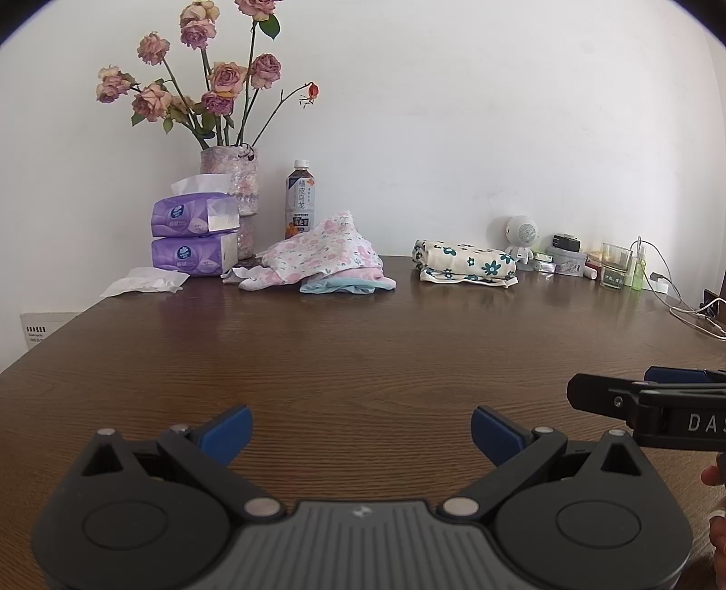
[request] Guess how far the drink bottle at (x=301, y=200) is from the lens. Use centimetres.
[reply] Roughly 65.5 cm.
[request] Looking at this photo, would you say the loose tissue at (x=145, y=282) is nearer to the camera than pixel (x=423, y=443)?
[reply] No
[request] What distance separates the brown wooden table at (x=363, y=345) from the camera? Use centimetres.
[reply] That's 31.5 cm.
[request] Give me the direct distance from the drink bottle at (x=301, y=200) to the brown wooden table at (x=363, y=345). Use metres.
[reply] Close to 0.459 m.
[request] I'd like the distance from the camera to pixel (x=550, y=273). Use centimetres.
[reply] Approximately 74.2 cm.
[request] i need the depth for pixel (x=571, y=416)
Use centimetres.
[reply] 21.4 cm or so.
